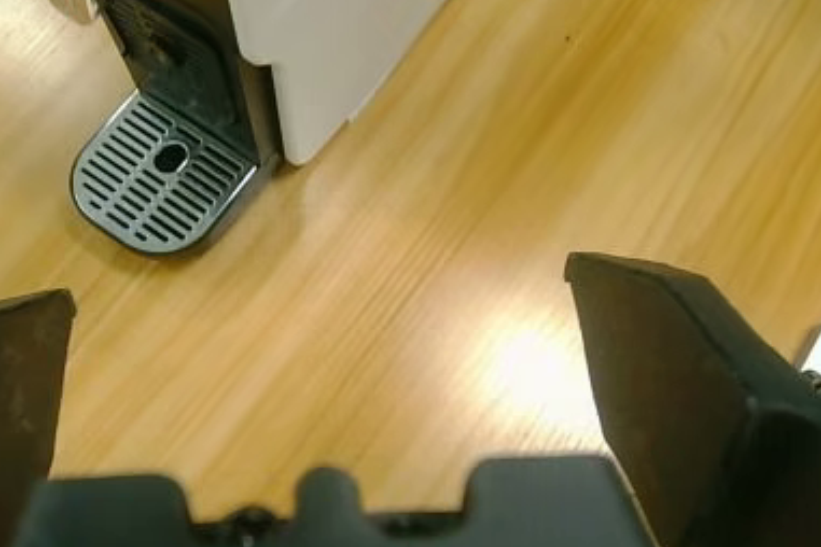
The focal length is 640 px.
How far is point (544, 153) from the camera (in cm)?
36.1
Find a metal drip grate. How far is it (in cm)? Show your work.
Location: (156, 181)
Edge pixels: (94, 140), (216, 221)
Span in pixels = √((216 − 94)² + (221 − 140)²) = 146 px
Physical span ≈ 8.1 cm
Distance = focal length × physical span ÷ span in pixels = 640 × 8.1 ÷ 146 = 35.5 cm
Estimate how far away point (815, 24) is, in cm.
37.9
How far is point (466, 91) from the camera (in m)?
0.37
